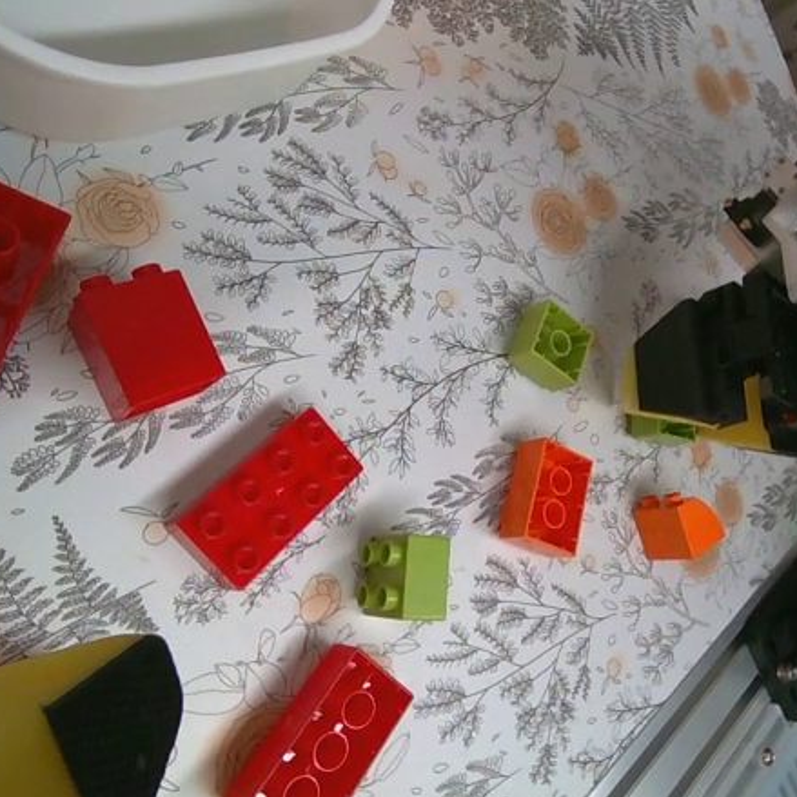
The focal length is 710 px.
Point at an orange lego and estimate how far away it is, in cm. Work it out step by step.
Location: (541, 521)
Endpoints: (536, 550), (557, 444)
Apparent span = sqrt((557 - 536)^2 + (550 - 444)^2) = 108 px
Physical span ≈ 5.1 cm
Depth = focal length * physical span / apparent span = 710 * 5.1 / 108 = 33.5 cm
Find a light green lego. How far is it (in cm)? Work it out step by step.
Location: (409, 567)
Endpoints: (363, 574), (448, 579)
Apparent span = sqrt((448 - 363)^2 + (579 - 574)^2) = 85 px
Physical span ≈ 3.4 cm
Depth = focal length * physical span / apparent span = 710 * 3.4 / 85 = 28.4 cm
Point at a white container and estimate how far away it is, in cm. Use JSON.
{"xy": [24, 68], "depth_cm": 18.7}
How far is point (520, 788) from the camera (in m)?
0.311
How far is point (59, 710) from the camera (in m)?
0.072
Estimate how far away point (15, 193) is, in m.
0.213
